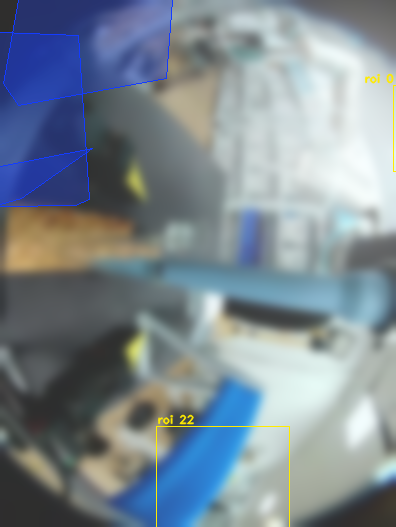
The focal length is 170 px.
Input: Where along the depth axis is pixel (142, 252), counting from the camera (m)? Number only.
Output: 0.07
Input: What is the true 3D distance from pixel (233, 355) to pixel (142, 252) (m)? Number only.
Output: 2.67
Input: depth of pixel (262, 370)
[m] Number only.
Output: 2.16
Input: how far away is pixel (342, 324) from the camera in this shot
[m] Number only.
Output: 1.66
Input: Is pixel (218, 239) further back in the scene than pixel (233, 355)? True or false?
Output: False.
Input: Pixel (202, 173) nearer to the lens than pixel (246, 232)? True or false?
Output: True.
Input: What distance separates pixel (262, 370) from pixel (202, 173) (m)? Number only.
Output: 2.64
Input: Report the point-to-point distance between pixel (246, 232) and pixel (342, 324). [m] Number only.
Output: 1.78
